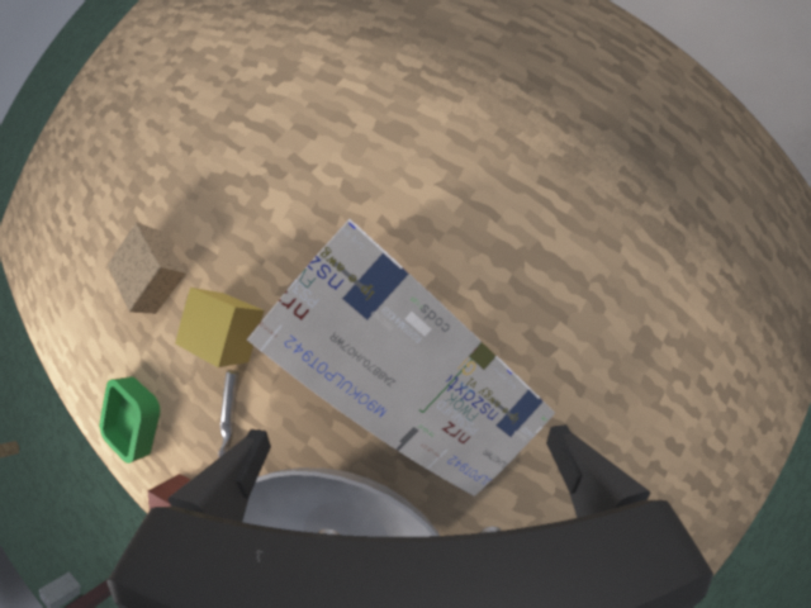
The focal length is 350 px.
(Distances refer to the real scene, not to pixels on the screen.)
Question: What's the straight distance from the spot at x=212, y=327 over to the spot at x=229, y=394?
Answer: 6.9 centimeters

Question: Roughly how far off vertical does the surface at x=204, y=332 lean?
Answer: 90°

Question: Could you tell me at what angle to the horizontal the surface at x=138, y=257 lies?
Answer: 0°

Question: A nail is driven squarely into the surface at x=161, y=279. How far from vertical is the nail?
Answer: 89°

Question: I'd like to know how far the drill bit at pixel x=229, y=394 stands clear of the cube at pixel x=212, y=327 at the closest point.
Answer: 1.1 centimeters

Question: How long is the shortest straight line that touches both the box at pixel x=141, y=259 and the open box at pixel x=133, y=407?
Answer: 7.7 centimeters

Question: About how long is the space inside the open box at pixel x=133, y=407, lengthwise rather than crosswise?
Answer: 6.5 centimeters

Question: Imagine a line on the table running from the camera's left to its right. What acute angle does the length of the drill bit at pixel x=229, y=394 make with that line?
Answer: 79°

